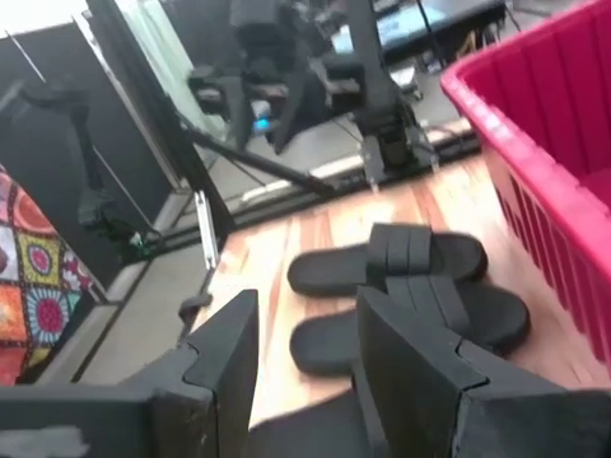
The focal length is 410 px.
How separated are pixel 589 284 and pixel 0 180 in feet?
8.602

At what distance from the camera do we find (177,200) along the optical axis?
142.78 inches

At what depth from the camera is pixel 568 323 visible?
15.80 inches

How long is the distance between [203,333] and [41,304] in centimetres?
250.6

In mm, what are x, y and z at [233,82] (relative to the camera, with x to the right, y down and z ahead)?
(-72, -146, 405)

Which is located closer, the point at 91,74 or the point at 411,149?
the point at 411,149

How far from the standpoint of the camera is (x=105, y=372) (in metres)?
2.012

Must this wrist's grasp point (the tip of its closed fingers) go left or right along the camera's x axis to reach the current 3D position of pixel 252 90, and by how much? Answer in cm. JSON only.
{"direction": "left", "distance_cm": 5.5}

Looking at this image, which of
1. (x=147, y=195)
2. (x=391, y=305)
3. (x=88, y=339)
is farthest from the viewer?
(x=147, y=195)

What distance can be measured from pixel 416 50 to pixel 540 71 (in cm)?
66.4

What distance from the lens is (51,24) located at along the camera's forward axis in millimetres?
2879

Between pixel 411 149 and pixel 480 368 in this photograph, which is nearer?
pixel 480 368

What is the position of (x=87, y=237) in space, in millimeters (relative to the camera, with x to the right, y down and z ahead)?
(-1441, 54, 2601)

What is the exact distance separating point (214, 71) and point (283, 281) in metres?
0.330

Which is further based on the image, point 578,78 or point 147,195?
point 147,195

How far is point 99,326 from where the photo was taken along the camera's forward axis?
241.1 cm

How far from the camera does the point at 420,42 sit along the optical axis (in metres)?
1.084

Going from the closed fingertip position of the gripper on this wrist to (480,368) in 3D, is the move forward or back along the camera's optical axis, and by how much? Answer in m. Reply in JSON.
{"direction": "back", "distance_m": 0.044}

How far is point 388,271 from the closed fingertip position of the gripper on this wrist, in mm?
390

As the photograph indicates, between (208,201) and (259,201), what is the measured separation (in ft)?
0.387

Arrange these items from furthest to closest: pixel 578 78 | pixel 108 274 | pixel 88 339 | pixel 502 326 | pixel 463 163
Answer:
1. pixel 108 274
2. pixel 88 339
3. pixel 463 163
4. pixel 578 78
5. pixel 502 326

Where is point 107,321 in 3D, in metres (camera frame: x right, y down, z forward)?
(-1.223, 0.570, 2.442)

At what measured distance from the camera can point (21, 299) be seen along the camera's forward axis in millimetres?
1998

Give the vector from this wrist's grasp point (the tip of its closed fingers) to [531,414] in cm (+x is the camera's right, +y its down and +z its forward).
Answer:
(2.4, 0.1, -6.2)

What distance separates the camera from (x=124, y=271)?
9.337 ft

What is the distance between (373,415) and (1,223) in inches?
94.13

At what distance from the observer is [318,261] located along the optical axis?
57.8cm
